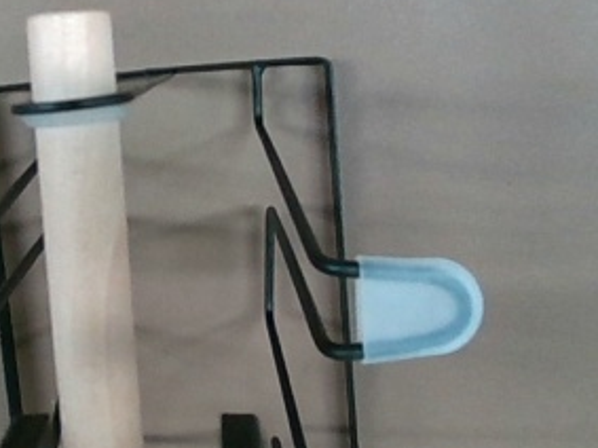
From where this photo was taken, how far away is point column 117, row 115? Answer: 127 mm.
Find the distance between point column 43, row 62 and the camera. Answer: 122 mm.
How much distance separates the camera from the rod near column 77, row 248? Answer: 130 mm.
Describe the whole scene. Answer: A black wire frame stands in front of a plain greyish-brown surface. A pale wooden rod passes upright through a black ring on the left, and a light blue rounded piece covers the end of a bent wire on the right.
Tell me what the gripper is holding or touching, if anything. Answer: Nothing that can be seen.
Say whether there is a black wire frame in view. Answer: Yes, there is.
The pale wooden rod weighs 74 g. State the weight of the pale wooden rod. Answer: 74 g
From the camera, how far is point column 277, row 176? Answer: 301 mm.
